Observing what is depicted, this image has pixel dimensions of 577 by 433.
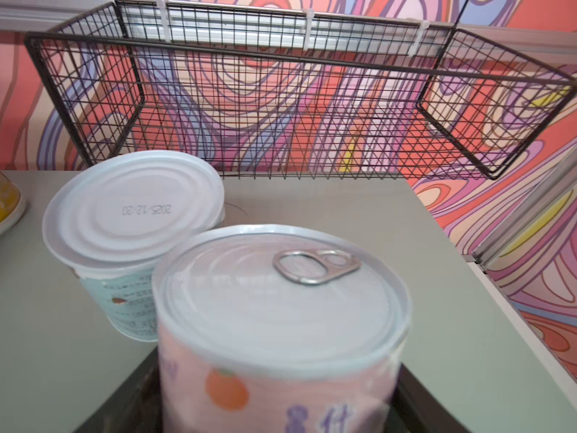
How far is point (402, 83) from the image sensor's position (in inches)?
14.26

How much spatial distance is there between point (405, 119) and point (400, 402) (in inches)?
15.97

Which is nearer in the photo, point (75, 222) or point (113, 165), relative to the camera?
point (75, 222)

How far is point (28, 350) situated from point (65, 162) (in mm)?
342

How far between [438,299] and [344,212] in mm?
84

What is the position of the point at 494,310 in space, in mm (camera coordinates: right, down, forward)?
(128, 55, 164)

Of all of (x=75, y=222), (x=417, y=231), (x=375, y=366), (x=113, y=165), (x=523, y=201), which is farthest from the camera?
(x=523, y=201)

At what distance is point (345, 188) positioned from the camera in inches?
8.94

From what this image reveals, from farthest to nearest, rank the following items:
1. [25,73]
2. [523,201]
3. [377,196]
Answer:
[523,201]
[25,73]
[377,196]

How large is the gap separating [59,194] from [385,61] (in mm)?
344

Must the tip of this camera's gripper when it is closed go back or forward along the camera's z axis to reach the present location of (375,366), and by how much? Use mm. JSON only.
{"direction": "back", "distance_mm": 38}

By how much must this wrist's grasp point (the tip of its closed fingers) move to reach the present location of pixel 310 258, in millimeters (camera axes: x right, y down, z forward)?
(16, -35, -4)

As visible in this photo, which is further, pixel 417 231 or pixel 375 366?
pixel 417 231

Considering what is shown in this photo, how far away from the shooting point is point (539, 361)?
14.6 centimetres

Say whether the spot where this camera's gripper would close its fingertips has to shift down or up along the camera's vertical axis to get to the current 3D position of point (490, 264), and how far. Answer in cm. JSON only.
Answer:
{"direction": "down", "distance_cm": 7.2}

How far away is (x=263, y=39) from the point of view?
0.257 meters

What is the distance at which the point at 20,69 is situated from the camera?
10.27 inches

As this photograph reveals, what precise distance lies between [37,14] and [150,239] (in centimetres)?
29.4

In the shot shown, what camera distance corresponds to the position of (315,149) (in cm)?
41.6

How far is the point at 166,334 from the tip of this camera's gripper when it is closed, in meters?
0.053

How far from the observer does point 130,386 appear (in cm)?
6.4

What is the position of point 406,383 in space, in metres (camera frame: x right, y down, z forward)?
(0.033, 0.044, 0.072)

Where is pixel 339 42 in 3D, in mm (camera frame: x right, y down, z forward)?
(56, -184, 276)

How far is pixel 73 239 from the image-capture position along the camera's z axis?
0.281ft

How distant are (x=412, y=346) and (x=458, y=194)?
51.9cm

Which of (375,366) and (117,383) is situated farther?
(117,383)

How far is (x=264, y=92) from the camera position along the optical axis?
33.8cm
